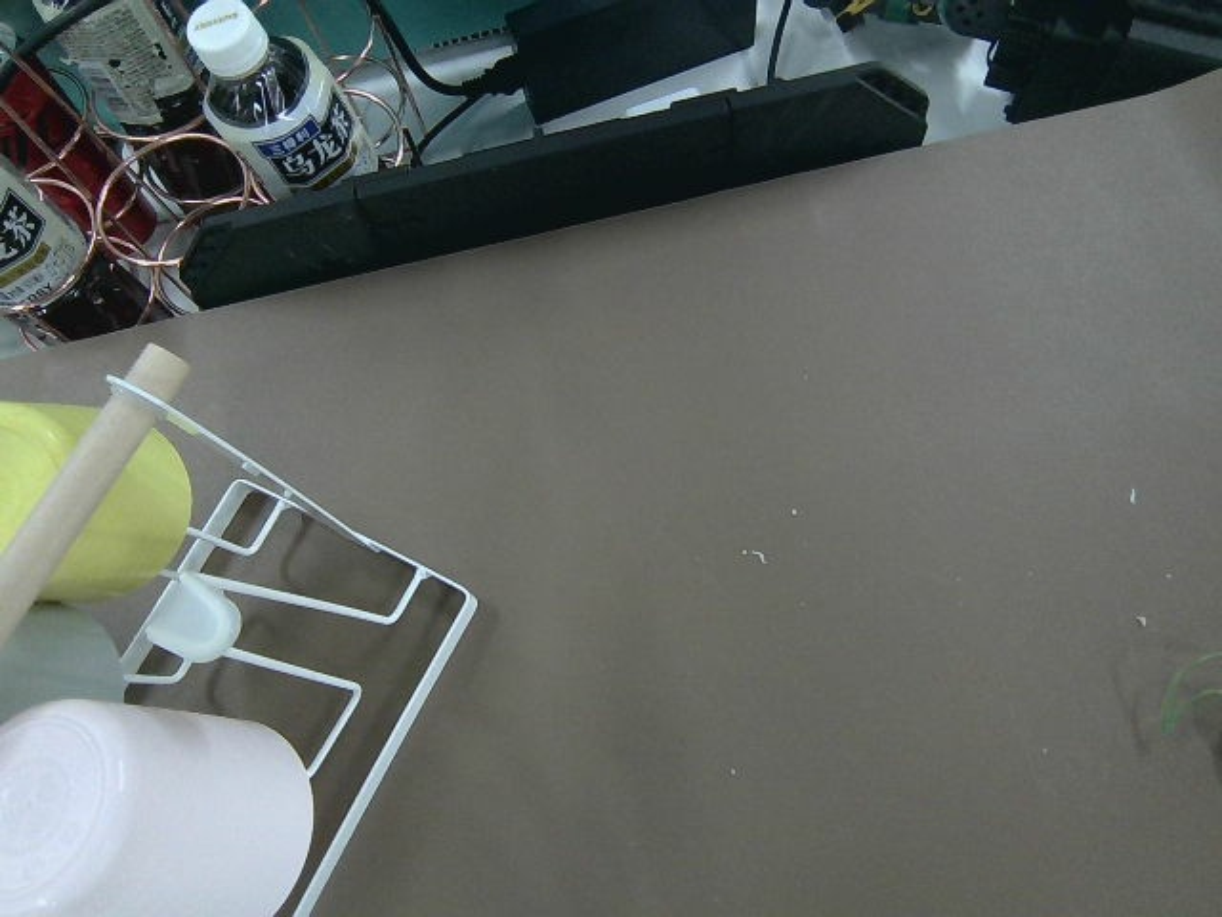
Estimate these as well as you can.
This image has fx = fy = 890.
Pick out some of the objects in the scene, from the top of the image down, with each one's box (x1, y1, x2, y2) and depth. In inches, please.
- bottle with white cap: [187, 0, 378, 199]; 15.9 in
- black power adapter: [506, 0, 756, 122]; 22.6 in
- dark glass bottle: [34, 0, 242, 201]; 18.4 in
- copper wire basket: [0, 0, 424, 350]; 18.7 in
- dark glass bottle: [0, 159, 170, 340]; 18.1 in
- white wire rack: [107, 376, 477, 917]; 9.5 in
- yellow cup: [0, 401, 191, 602]; 12.3 in
- white cup: [0, 699, 313, 917]; 8.8 in

